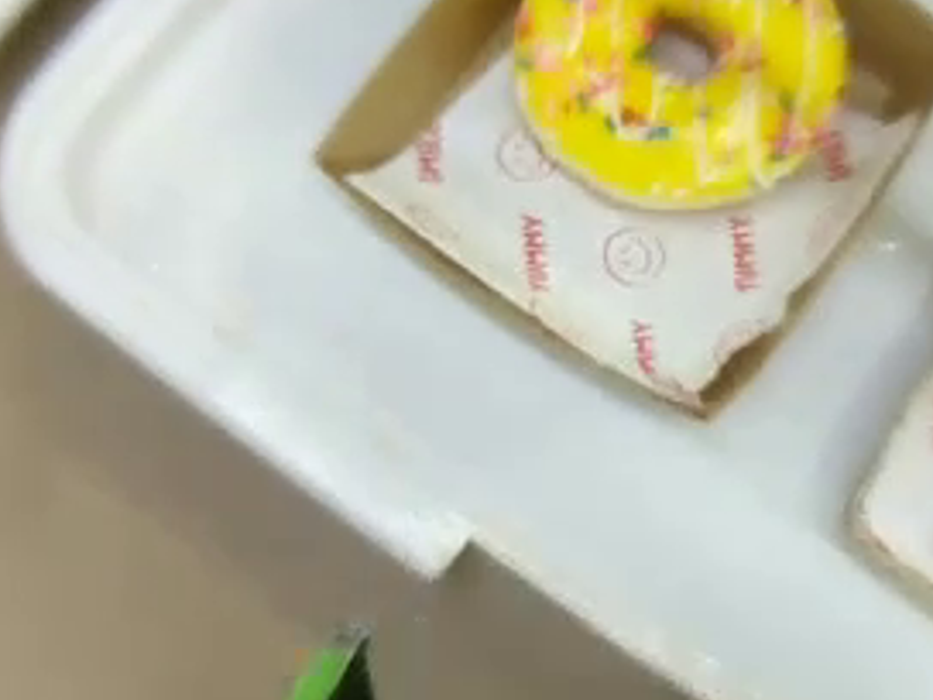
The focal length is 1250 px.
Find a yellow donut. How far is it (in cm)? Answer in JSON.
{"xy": [646, 135], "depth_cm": 33.1}
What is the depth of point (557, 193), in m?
0.351
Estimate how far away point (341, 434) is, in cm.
32.2
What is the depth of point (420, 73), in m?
0.341
